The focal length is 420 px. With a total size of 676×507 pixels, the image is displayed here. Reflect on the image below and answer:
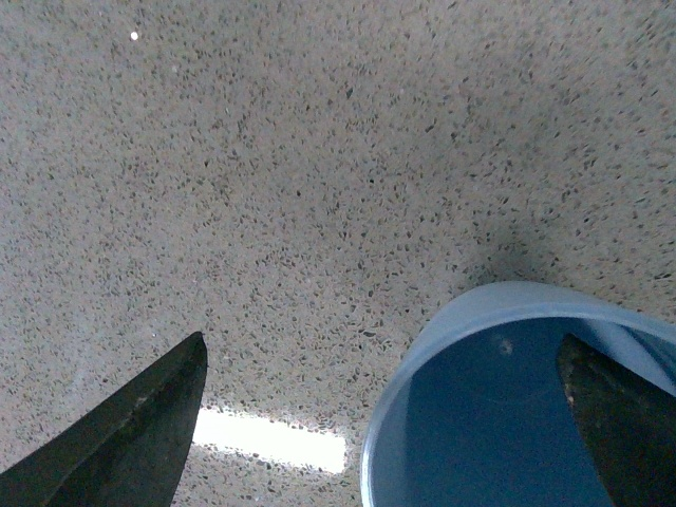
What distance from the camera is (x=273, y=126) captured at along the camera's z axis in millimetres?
199

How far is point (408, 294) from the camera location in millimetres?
185

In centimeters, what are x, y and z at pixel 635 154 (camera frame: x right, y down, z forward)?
(11.3, -4.0, 15.8)

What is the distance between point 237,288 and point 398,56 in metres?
0.131

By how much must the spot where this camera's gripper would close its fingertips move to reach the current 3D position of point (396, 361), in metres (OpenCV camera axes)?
(0.017, 0.024, 0.086)

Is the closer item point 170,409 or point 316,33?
point 170,409

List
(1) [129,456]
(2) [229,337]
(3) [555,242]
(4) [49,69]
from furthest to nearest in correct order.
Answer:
(4) [49,69]
(2) [229,337]
(3) [555,242]
(1) [129,456]

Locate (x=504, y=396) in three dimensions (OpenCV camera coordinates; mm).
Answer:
(69, 57, 174)

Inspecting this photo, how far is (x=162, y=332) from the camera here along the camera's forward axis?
8.76 inches

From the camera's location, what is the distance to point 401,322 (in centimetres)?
18.6

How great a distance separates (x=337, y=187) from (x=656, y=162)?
125 mm

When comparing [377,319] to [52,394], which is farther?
[52,394]

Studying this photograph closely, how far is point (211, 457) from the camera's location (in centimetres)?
21.8

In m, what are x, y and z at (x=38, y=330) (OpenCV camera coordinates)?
(-0.176, 0.041, 0.246)

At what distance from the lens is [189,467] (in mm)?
222

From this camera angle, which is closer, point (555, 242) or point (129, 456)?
point (129, 456)

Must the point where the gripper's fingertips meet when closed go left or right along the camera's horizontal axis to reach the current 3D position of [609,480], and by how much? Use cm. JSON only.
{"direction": "right", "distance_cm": 4.6}

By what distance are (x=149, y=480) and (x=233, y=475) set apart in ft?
0.514

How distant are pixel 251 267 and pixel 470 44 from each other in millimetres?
138

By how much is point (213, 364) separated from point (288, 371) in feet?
0.136

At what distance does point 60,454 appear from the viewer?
0.063 meters

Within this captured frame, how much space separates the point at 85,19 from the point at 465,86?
207 mm

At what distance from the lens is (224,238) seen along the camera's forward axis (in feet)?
0.686

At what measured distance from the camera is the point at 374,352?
19.0cm

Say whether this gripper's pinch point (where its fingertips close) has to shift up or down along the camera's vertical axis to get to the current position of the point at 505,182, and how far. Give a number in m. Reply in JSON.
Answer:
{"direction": "up", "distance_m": 0.053}

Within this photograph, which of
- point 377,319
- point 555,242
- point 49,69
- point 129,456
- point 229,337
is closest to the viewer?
point 129,456

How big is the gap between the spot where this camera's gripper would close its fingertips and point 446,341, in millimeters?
25
